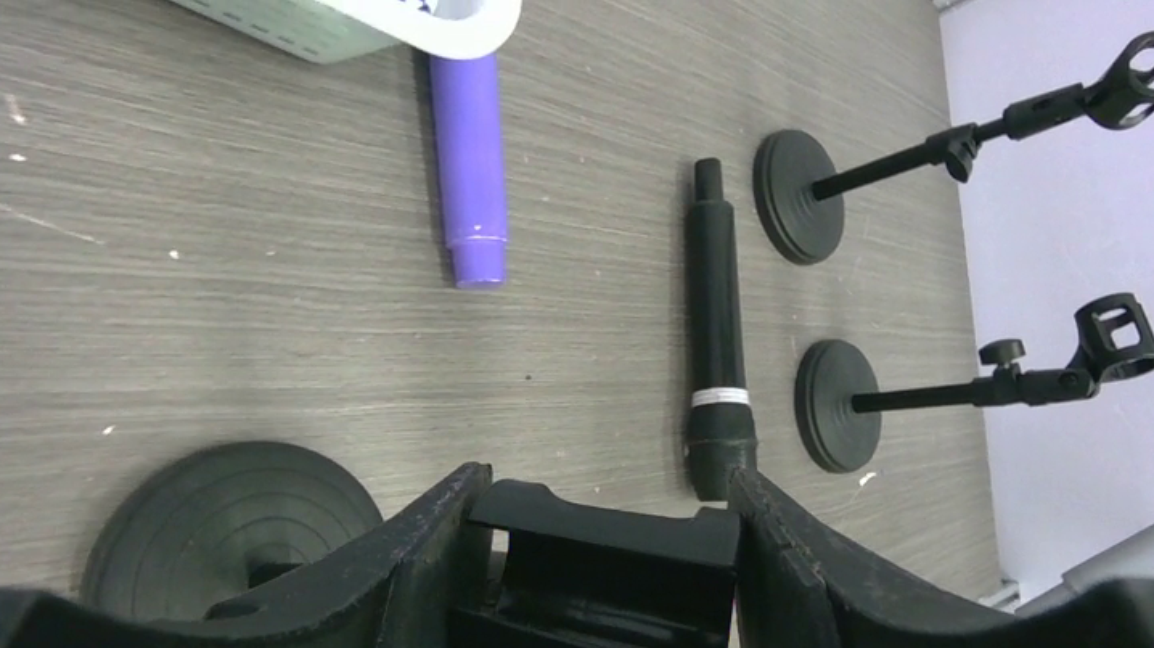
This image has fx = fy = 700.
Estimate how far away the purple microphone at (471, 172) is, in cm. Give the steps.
Physical size ≈ 3.1 cm
Edge pixels: (440, 174), (504, 170)
Size in pixels = √((504 - 440)² + (174 - 170)²) = 64 px
Distance = focal length × physical size / size in pixels = 700 × 3.1 / 64 = 33.9 cm
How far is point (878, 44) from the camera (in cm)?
71.6
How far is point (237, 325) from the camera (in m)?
0.29
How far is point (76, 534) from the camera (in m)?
0.25
